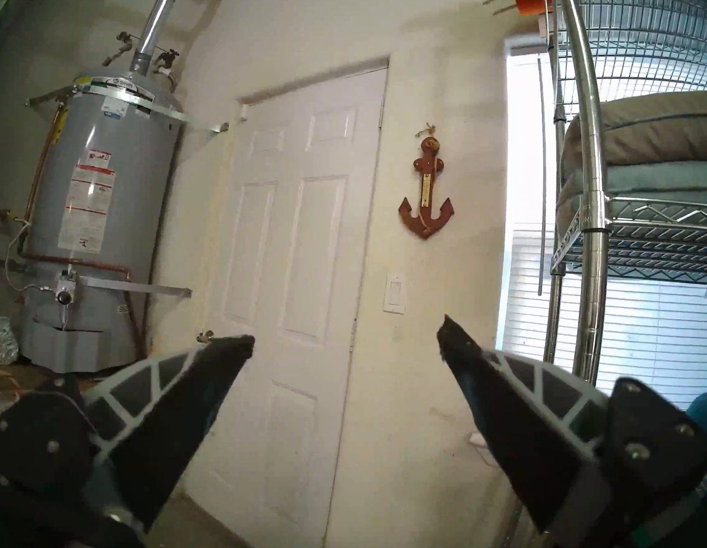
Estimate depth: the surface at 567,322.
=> about 71.3 centimetres
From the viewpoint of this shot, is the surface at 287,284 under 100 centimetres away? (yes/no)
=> no
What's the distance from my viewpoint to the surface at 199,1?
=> about 191.6 centimetres
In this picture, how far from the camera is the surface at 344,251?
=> about 107.0 centimetres
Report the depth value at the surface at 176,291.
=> about 142.5 centimetres
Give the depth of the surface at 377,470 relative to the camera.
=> about 90.6 centimetres
